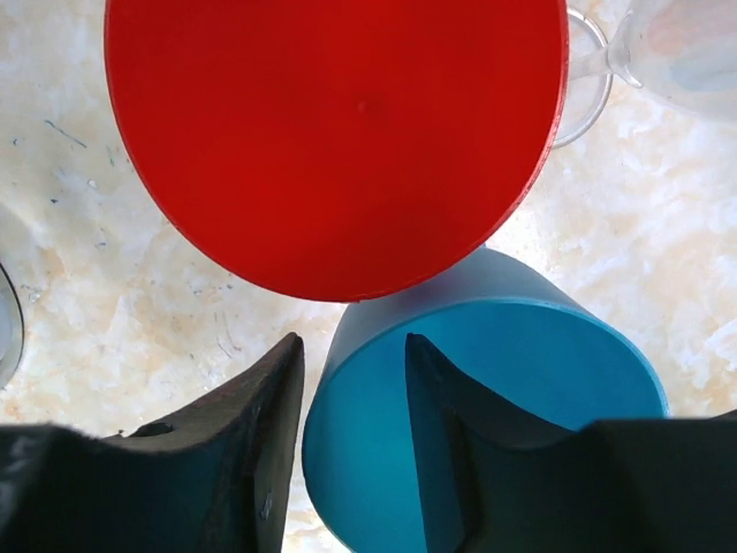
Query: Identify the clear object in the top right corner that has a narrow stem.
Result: It appears to be a clear stemmed glass or goblet.
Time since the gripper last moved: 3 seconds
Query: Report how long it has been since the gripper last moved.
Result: The gripper last moved 3 seconds ago.
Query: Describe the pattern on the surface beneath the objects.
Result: Mottled cream and tan, like marble
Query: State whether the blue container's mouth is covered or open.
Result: The blue container's mouth is open.
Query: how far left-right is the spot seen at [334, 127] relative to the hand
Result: Left: 3 millimetres
